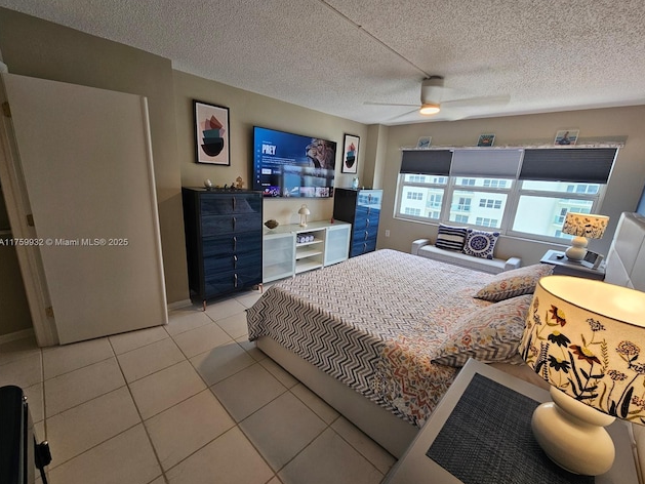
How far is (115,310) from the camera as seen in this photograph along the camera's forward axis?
2.29 metres

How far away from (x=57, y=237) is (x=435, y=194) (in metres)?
4.65

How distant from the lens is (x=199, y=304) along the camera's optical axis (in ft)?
9.74

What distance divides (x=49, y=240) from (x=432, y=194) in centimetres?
469

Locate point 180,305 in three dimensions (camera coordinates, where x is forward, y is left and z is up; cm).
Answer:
(288, 154, -69)

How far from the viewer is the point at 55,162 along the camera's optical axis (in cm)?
187

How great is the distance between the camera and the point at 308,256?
405cm

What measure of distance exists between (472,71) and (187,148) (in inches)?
109

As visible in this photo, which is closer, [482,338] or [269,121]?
[482,338]

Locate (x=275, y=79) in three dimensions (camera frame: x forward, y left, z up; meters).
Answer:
(2.66, 0.47, 1.64)

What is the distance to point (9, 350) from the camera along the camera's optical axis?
81.8 inches

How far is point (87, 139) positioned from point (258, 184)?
1.72 meters

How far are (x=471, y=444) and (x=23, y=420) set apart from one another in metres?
1.37

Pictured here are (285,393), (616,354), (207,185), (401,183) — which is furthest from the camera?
(401,183)

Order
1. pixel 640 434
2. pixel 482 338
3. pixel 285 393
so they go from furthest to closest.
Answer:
pixel 285 393 > pixel 482 338 > pixel 640 434

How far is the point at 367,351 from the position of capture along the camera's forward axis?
1.49 meters

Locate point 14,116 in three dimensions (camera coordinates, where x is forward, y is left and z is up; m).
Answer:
(1.72, 1.99, 0.81)

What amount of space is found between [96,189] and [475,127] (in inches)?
177

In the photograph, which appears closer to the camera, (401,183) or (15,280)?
(15,280)

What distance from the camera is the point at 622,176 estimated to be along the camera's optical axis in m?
2.87

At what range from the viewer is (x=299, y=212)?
3841mm

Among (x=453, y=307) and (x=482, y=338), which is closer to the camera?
(x=482, y=338)

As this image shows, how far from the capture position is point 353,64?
2168mm
